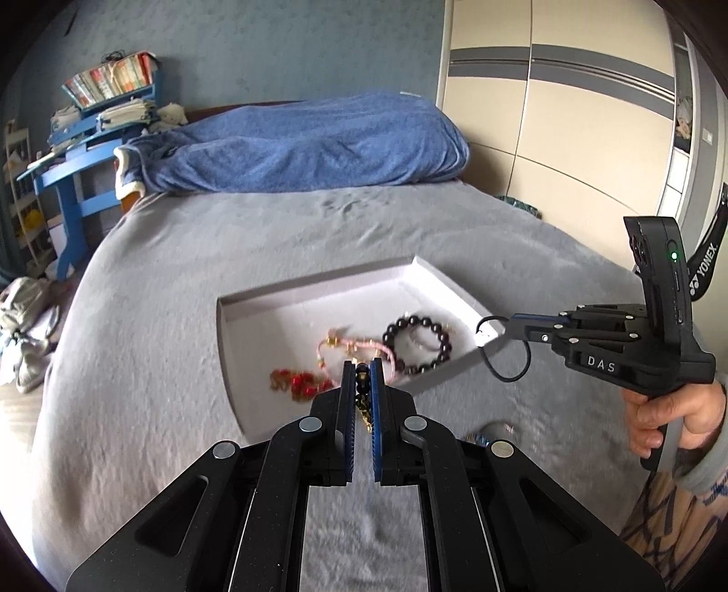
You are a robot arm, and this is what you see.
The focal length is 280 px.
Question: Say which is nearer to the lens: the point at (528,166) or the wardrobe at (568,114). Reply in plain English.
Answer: Of the two, the point at (528,166) and the wardrobe at (568,114), the one nearest the camera is the wardrobe at (568,114).

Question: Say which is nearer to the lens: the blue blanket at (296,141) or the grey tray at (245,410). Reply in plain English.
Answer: Of the two, the blue blanket at (296,141) and the grey tray at (245,410), the one nearest the camera is the grey tray.

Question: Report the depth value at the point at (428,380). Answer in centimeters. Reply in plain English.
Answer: From where the picture was taken, the point at (428,380) is about 25.0 centimeters away.

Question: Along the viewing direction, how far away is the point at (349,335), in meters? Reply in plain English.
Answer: From where the picture was taken, the point at (349,335) is about 0.324 meters away.

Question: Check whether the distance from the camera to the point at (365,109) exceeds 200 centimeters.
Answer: no

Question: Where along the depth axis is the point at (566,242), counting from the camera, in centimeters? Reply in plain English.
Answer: From where the picture was taken, the point at (566,242) is about 65.0 centimeters away.

